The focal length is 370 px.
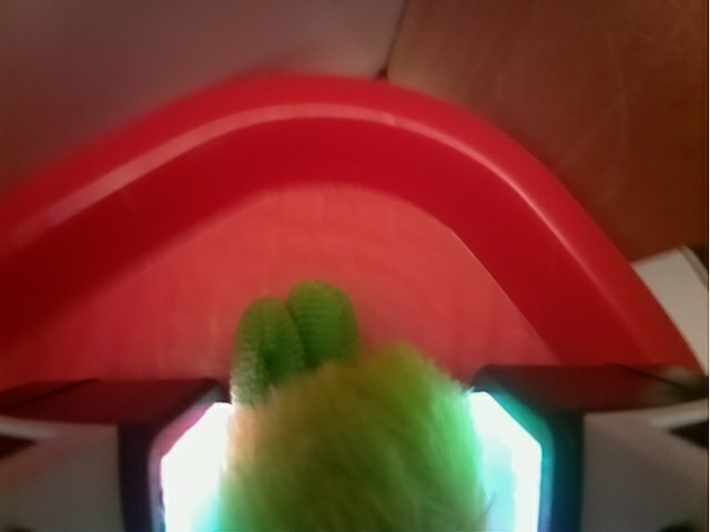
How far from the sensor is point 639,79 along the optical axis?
0.060 metres

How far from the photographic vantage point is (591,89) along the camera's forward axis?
0.224 ft

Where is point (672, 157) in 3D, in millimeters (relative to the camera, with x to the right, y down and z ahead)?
(63, -21, 62)

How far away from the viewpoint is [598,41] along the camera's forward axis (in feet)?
0.205

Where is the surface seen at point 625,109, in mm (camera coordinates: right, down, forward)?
(55, -31, 65)

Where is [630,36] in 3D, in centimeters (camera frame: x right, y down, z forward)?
(5.2, -4.1, 5.7)

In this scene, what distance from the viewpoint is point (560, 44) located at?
0.068m

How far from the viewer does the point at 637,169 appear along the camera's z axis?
69mm

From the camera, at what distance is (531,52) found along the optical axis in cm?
7.4

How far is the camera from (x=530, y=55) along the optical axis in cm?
7.5

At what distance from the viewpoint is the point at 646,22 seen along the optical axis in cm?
5.3

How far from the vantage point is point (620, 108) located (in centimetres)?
6.6
